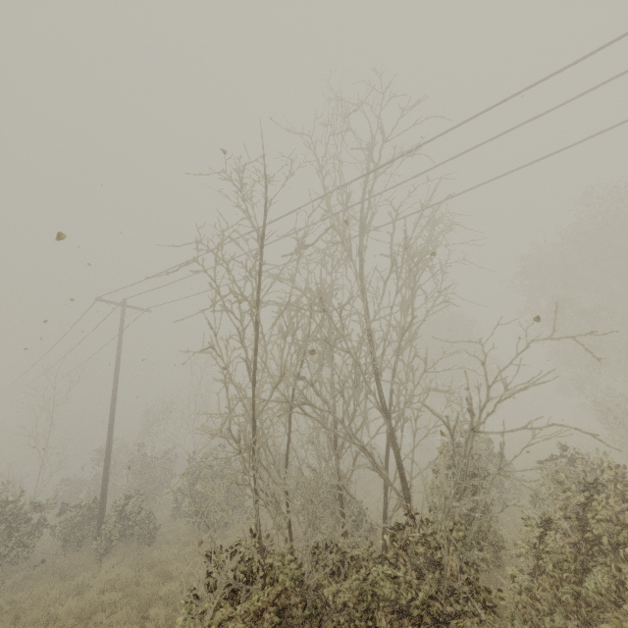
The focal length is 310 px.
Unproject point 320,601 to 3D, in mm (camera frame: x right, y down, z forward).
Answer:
(119, 5356, 5840)

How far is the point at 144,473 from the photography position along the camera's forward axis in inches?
853

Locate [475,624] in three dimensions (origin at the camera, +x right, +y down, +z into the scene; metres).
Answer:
(2.84, 5.46, 5.52)

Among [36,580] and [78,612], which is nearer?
[78,612]

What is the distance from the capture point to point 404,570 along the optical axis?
5887mm

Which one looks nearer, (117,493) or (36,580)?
(36,580)

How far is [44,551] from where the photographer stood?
15.0 m

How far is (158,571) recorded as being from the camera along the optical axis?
428 inches

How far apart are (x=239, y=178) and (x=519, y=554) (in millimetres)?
9531

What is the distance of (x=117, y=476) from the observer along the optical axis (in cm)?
2453

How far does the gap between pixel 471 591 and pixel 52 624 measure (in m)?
9.69

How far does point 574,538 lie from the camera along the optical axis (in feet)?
20.1

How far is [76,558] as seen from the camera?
12.8 meters

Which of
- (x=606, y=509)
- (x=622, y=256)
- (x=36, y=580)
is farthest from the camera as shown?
(x=622, y=256)

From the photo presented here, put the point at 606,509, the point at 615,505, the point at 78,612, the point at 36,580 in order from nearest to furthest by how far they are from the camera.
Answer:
the point at 615,505 → the point at 606,509 → the point at 78,612 → the point at 36,580

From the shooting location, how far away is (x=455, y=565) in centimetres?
502

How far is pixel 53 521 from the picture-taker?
67.2ft

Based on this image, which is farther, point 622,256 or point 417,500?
point 622,256

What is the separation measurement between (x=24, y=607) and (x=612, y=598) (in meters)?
14.8
